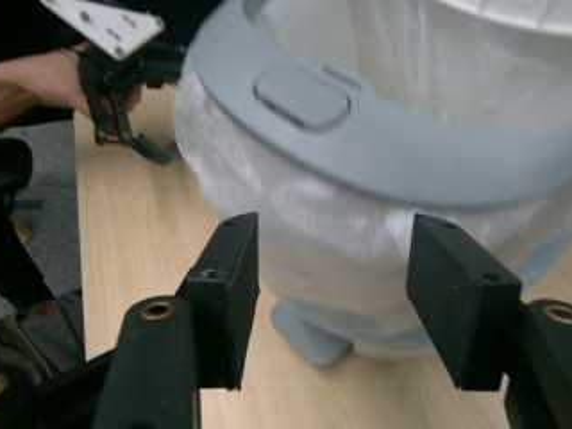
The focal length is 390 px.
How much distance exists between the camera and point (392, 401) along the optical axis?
0.307 m

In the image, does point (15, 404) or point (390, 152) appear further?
point (390, 152)

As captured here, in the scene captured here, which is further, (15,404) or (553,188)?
(553,188)

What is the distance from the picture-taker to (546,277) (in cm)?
35.1

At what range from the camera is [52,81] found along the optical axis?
381 mm

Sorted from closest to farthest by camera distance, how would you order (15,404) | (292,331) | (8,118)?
(15,404) < (292,331) < (8,118)

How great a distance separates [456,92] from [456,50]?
0.025 m

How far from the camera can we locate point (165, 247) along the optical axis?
0.410m

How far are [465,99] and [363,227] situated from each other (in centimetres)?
16.3

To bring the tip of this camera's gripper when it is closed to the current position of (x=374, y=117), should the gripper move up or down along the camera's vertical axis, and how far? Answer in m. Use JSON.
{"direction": "up", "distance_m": 0.040}

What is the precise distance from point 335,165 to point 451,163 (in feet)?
0.120

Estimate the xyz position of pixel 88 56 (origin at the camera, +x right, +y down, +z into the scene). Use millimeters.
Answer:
(-183, -147, 363)

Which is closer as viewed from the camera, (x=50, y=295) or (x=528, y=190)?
(x=528, y=190)

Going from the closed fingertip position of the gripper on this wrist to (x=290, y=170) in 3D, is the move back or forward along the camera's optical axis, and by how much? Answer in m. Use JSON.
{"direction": "forward", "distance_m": 0.028}

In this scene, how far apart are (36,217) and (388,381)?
1.307 metres

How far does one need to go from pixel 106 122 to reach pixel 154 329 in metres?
0.364

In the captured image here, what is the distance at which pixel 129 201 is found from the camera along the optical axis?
0.451 meters

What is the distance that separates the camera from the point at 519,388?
0.220 ft

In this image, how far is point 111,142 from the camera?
1.244ft

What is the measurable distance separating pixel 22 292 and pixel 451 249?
2.170 feet

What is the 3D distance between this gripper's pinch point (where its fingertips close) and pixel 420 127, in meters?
0.050

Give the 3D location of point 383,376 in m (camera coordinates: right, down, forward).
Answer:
(0.081, 0.134, 0.318)

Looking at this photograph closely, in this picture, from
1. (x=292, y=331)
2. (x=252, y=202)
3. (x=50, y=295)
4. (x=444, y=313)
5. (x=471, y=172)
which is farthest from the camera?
(x=50, y=295)

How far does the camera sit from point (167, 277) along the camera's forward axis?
1.279 ft

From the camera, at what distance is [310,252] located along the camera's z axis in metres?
0.154

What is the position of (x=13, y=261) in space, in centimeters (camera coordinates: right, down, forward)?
(-37.6, 6.5, 54.3)

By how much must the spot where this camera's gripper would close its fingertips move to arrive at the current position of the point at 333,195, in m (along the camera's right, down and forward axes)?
(0.004, -0.013, 0.020)
